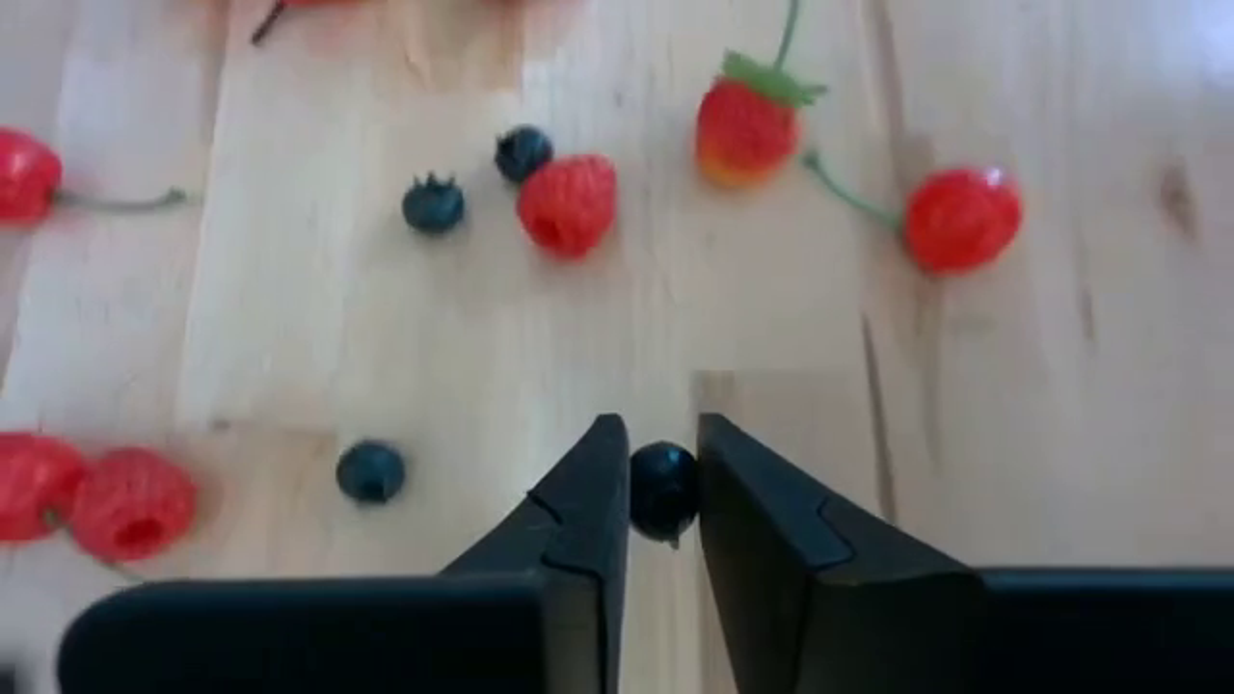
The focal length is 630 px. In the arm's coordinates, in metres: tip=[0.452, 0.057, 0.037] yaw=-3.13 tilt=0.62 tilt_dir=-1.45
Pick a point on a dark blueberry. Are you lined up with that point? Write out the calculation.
Dark blueberry: at (666, 488)
Going straight down, the gripper lands at: (674, 452)
Offset right in the image ≈ -0.002 m
Offset up in the image ≈ -0.007 m
Image right, in the arm's axes = (cos(yaw), sin(yaw)) = (cos(-3.13), sin(-3.13)) = (-1.000, -0.012)
Image up, in the arm's axes = (-sin(yaw), cos(yaw)) = (0.012, -1.000)
Move = offset right × image right + offset up × image up = -0.002 × (-1.000, -0.012) + (-0.007) × (0.012, -1.000) = (0.002, 0.007) m
Target = tip + move = (0.452, 0.057) + (0.002, 0.007) = (0.454, 0.064) m
Length of the move = √(0.002² + 0.007²) = 0.007 m
Lined up (within 0.02 m)? 0.007 < 0.02, so yes
